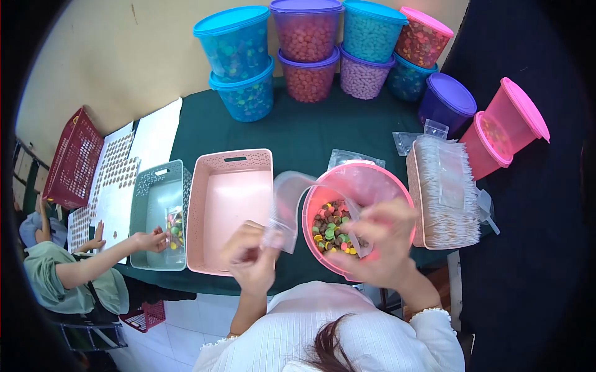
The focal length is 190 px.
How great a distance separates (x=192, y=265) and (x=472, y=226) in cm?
74.7

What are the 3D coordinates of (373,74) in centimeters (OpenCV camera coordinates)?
(24.0, -35.8, 53.9)

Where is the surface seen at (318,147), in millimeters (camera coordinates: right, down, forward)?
(49, -99, 581)

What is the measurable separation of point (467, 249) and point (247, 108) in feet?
3.675

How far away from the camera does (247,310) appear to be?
215mm

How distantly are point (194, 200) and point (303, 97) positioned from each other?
1.606ft

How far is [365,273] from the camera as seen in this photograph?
6.80 inches

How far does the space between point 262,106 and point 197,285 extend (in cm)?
59.3

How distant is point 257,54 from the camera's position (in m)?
0.414

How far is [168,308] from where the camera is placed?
0.948 metres

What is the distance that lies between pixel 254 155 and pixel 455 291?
113.2 centimetres

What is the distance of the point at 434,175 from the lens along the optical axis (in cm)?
41.7

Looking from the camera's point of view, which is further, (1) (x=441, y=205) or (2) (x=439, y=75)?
(2) (x=439, y=75)

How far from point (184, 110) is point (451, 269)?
1.491 metres

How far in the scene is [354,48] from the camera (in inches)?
19.09

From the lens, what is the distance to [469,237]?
0.349 meters

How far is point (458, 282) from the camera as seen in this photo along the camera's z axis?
2.002 feet

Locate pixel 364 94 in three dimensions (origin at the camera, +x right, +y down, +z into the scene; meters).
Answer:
(0.228, -0.320, 0.634)

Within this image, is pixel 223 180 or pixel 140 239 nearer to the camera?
pixel 140 239

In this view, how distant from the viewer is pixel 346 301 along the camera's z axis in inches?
10.35
